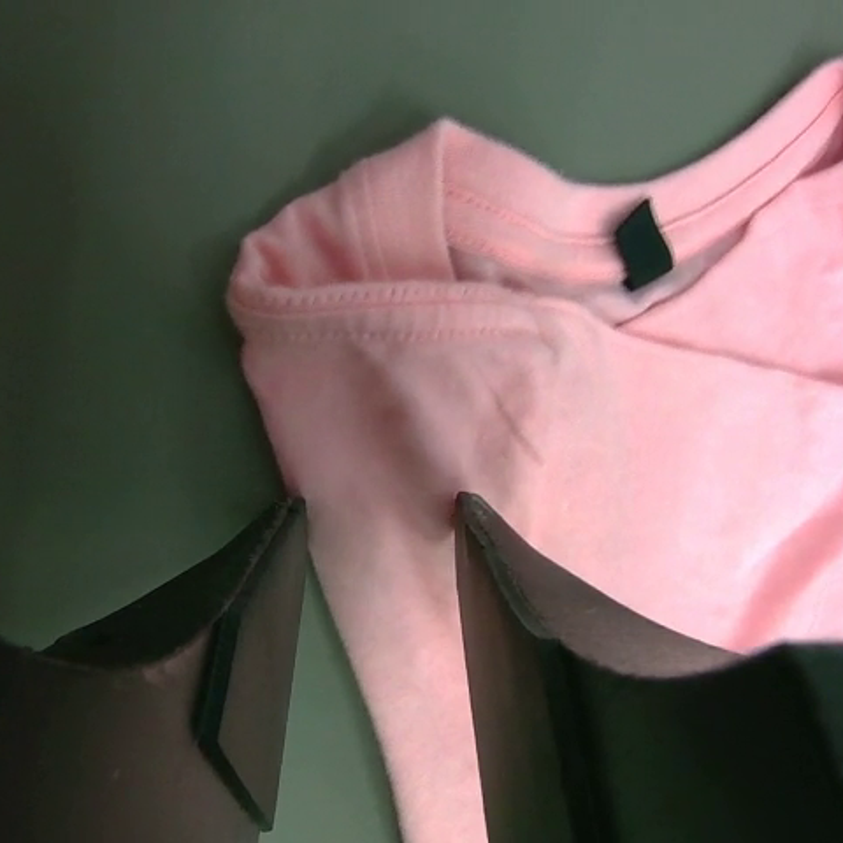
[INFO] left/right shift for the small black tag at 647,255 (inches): right: 2.7
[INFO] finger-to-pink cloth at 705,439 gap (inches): 4.1
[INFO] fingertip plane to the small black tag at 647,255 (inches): 2.5
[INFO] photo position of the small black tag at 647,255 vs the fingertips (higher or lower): higher
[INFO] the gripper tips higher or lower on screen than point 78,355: lower
